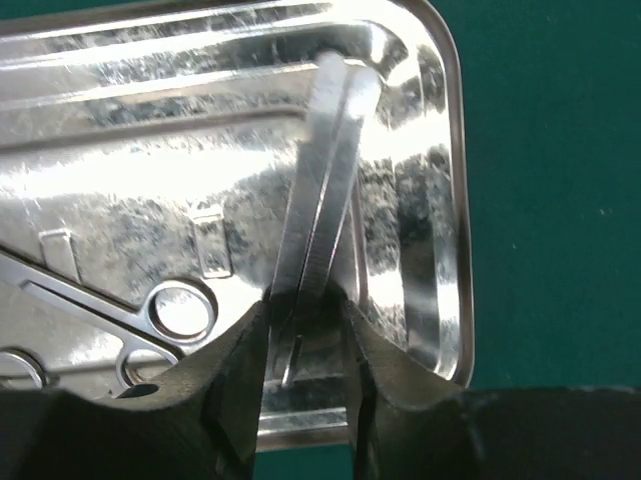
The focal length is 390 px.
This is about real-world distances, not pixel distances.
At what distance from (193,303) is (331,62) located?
0.337ft

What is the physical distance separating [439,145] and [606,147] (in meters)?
0.061

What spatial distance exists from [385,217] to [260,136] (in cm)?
5.4

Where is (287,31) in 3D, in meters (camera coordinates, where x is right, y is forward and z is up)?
(-0.013, 0.132, 0.072)

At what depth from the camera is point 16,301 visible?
154mm

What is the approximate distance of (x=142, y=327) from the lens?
153mm

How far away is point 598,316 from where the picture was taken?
15.2 cm

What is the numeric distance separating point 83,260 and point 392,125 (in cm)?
12.7

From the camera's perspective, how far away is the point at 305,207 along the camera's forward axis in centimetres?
14.3

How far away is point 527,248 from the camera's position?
147 millimetres

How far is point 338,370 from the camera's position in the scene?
0.157 meters

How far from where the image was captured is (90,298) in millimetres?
150

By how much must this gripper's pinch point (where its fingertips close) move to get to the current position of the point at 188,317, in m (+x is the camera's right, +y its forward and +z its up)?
(-0.046, 0.005, -0.005)

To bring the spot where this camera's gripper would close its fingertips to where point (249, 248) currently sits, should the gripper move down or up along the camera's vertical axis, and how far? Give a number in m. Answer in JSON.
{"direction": "up", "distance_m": 0.022}

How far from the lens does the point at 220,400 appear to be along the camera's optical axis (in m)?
0.071

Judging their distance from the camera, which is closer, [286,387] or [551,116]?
[551,116]

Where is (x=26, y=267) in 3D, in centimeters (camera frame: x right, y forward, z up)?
(-11.6, 14.8, -0.9)

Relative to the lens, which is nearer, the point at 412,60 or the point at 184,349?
the point at 412,60

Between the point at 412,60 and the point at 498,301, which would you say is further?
the point at 498,301

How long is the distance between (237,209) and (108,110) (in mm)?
58

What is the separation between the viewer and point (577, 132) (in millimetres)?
138

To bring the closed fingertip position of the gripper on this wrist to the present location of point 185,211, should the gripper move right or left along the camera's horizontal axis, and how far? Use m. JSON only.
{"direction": "left", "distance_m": 0.044}

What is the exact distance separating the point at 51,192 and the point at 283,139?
3.53 inches

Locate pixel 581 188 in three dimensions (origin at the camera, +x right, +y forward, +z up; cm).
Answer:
(9.4, 14.2, 2.0)

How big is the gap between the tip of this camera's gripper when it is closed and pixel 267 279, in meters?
0.018
